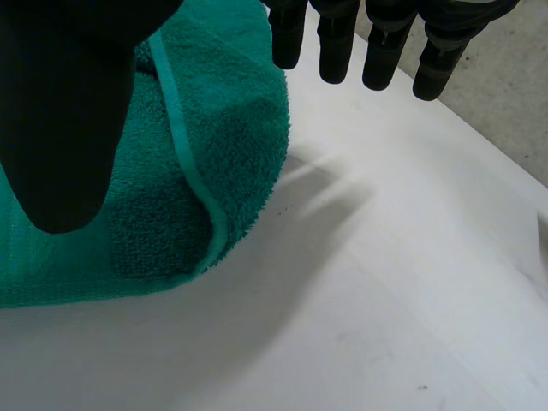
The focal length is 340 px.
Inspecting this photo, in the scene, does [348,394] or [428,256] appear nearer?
[348,394]

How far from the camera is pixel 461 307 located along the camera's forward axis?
0.206 metres

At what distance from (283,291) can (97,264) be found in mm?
77

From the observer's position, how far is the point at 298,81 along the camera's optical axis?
1.051ft

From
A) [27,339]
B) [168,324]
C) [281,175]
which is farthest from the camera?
[281,175]

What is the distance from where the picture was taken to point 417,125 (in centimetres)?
41.8

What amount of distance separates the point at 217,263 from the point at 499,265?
0.799 ft

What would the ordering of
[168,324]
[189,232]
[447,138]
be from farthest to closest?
1. [447,138]
2. [189,232]
3. [168,324]

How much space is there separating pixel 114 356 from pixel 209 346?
3.2 cm

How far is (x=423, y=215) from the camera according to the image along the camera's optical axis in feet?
0.864

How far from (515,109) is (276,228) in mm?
584

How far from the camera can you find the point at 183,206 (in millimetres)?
152

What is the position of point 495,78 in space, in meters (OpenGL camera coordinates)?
(0.377, 0.209, -0.561)

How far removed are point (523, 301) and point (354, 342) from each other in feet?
0.587

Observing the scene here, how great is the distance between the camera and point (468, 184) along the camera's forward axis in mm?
364

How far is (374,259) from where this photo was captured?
0.648 feet

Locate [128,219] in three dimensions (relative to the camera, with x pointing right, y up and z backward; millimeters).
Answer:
(-59, -7, -138)

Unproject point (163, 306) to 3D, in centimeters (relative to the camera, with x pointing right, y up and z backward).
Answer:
(-3.9, -3.8, -12.3)

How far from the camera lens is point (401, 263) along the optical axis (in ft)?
0.681

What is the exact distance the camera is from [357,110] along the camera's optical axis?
34.7 centimetres

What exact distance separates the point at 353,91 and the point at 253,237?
0.278 meters

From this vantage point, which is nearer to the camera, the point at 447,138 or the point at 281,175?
the point at 281,175

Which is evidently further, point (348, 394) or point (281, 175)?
point (281, 175)
